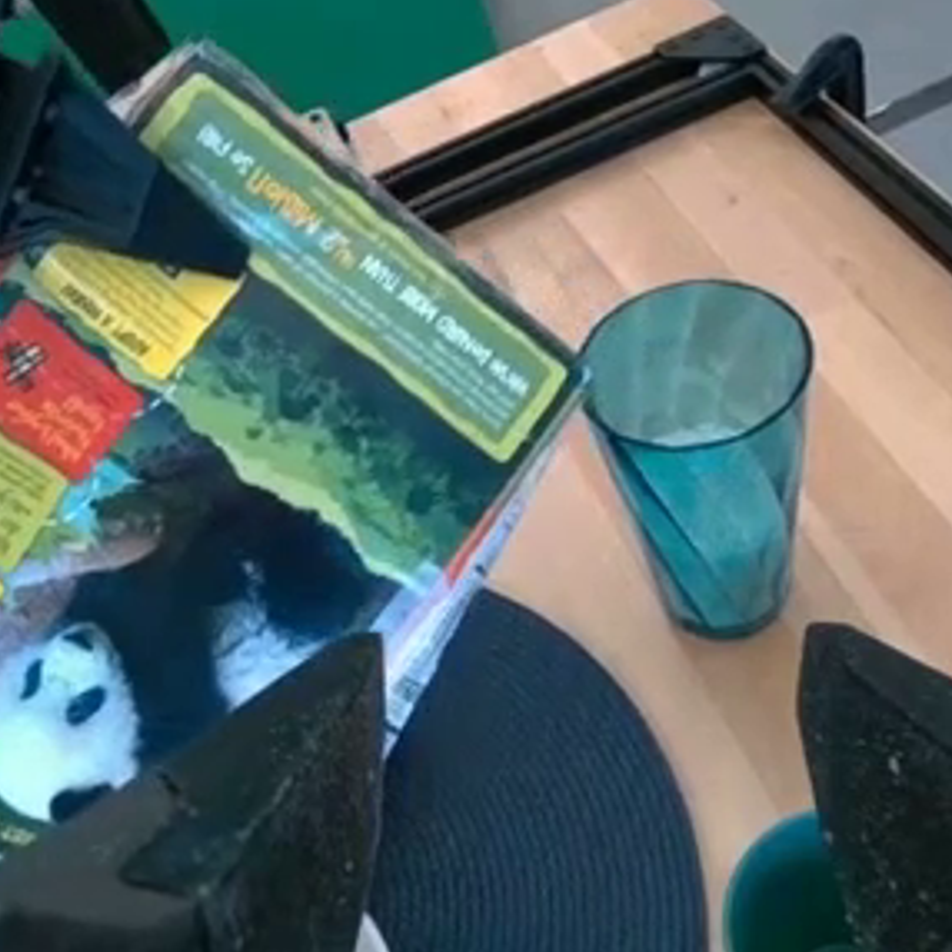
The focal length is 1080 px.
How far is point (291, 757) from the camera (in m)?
0.076
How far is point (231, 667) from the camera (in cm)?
31.9
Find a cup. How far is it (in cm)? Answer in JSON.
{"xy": [700, 351], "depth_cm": 45.7}
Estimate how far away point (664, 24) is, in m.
0.853
